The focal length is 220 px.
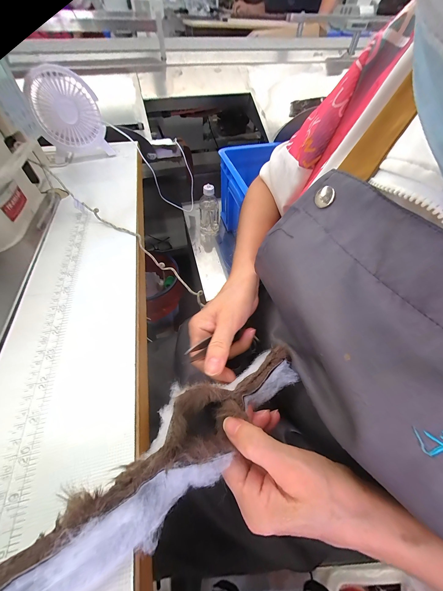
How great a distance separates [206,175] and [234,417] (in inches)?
61.69

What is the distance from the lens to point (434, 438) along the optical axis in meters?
0.11

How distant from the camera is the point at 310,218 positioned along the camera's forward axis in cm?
17.1

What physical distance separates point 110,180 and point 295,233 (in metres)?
0.46

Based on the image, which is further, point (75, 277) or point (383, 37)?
point (75, 277)

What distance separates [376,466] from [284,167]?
297mm

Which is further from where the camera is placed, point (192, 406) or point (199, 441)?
point (192, 406)

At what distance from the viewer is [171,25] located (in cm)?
164.4

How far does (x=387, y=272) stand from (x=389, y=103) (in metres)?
0.12

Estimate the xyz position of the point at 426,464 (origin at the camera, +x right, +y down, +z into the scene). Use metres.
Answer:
(0.102, 0.085, 0.109)

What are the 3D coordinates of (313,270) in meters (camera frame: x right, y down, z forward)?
(0.066, -0.018, 0.157)

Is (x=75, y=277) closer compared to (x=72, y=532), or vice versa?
(x=72, y=532)

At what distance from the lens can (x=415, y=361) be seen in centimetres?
11.7

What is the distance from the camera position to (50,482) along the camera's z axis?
0.15 m

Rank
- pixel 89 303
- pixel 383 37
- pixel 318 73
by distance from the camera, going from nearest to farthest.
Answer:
pixel 383 37, pixel 89 303, pixel 318 73

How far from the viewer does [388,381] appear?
0.389 ft

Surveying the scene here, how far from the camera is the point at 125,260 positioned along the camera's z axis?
28.8cm

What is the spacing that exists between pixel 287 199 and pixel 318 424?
24.5 cm

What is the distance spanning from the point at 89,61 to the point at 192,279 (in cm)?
73.4

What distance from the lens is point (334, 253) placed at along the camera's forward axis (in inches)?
6.07

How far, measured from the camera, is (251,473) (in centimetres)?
15.1

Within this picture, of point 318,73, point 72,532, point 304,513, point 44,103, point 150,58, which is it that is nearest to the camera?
point 72,532

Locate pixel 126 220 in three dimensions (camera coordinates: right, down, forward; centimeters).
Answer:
(-25.0, -19.8, 57.5)
